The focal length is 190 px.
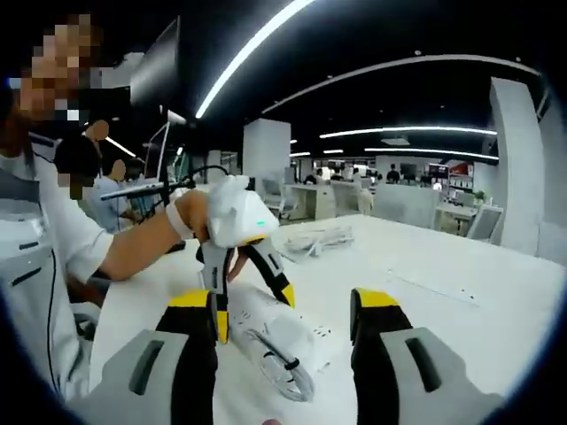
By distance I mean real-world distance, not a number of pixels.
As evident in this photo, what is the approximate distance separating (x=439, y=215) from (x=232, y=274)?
1145mm

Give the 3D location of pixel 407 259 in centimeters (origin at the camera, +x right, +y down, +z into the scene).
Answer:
(36.2, 14.0, 44.3)

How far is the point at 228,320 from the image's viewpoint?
0.667 ft

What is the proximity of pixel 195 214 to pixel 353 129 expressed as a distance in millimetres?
4974

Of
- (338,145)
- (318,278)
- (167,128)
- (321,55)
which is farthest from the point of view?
(338,145)

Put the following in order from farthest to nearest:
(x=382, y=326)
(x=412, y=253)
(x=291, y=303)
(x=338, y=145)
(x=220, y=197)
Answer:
(x=338, y=145)
(x=412, y=253)
(x=291, y=303)
(x=220, y=197)
(x=382, y=326)

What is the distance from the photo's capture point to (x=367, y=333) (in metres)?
0.06

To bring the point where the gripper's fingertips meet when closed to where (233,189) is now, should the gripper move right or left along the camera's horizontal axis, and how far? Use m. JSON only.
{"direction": "left", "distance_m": 0.067}

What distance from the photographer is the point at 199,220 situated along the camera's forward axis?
0.26 m

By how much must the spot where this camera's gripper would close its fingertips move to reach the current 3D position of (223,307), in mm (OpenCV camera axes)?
(-86, 65, 77)

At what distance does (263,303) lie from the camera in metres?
0.25

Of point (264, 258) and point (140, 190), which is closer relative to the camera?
point (264, 258)

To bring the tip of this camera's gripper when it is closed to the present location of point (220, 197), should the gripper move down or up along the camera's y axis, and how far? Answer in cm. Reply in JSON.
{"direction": "up", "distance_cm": 7.1}

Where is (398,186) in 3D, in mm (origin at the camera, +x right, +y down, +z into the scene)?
(776, -172, 1085)

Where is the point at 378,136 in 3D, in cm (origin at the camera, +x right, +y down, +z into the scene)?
(254.0, -199.9, 422.9)

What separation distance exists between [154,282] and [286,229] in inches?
20.62

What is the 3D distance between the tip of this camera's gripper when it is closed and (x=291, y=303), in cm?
15.7

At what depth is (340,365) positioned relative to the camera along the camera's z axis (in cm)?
16.4

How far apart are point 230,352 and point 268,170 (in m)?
3.30

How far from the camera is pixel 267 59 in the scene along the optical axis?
83.98 inches

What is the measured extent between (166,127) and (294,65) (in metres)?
2.67

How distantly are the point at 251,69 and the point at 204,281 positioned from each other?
127.20 inches

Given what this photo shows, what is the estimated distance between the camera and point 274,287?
265 millimetres

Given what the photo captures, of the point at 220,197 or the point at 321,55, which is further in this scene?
the point at 321,55

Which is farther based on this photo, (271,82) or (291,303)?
(271,82)

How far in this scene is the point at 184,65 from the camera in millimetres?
1768

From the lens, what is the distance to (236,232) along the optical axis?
0.650 ft
